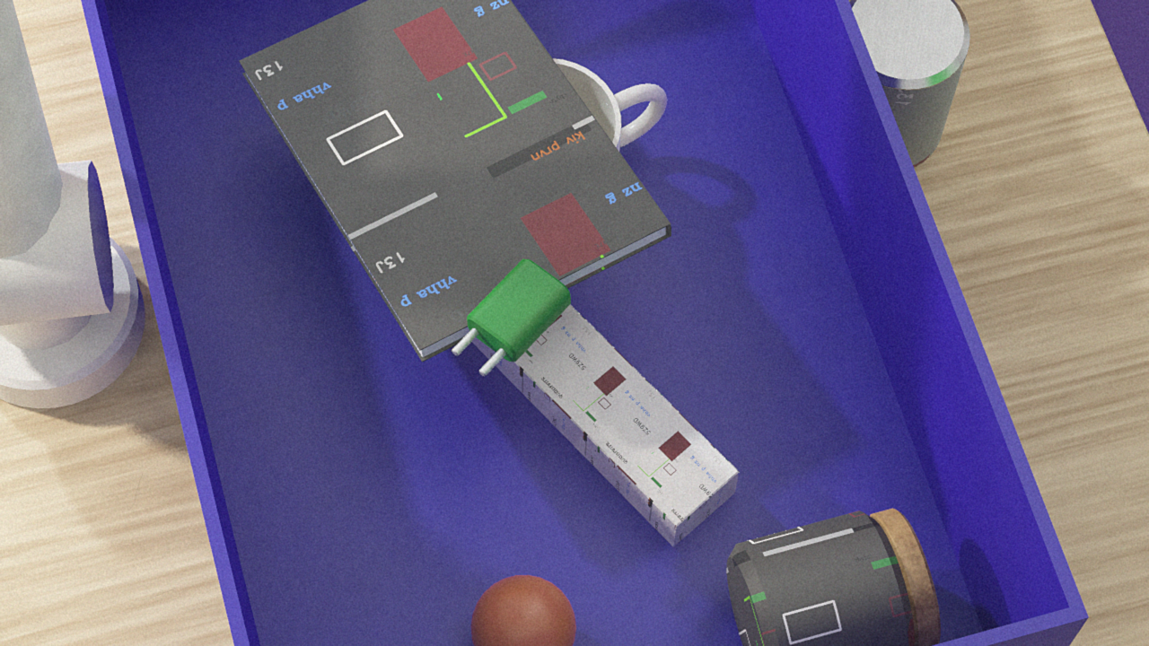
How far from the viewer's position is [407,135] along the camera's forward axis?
1.37 m

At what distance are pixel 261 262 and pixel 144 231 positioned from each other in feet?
0.60

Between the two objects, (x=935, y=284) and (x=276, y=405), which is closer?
(x=935, y=284)

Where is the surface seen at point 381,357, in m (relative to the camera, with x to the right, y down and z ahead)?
(-0.112, 0.020, 1.413)

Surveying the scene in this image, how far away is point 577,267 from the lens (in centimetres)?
131.7

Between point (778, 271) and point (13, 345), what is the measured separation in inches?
17.47

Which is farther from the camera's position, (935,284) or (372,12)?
(372,12)

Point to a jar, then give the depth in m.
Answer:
(835, 585), 1.269 m

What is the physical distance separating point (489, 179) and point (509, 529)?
0.20 m

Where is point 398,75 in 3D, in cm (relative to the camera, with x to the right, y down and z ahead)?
(-10.1, -14.1, 139.1)

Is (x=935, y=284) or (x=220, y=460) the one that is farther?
(x=220, y=460)

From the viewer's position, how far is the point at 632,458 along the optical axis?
135.2 cm

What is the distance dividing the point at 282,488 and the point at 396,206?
17.5 cm

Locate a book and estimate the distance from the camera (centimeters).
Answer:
(451,155), 136.0 centimeters

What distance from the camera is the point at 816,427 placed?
1399 millimetres

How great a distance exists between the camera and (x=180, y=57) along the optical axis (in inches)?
58.85

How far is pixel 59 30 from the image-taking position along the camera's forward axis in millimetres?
1505

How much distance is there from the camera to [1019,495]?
1217 millimetres

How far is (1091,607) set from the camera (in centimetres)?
135.9
